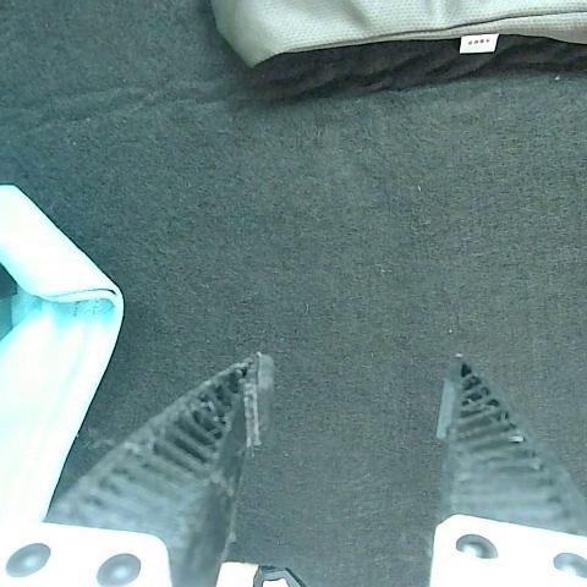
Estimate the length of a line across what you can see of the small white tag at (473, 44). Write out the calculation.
True size ~ 1.3 cm
Opposite edges: (460, 44), (495, 44)
Size in the image = 495 - 460 = 35 px
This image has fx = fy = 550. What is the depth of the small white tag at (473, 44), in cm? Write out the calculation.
Depth = focal length * true size / size in the image = 550 * 1.3 / 35 = 20.4 cm
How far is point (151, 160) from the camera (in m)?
0.232
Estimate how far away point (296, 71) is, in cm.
22.7
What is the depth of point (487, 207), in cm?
23.6
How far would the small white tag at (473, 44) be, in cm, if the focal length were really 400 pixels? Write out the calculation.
Depth = focal length * true size / size in the image = 400 * 1.3 / 35 = 14.9 cm
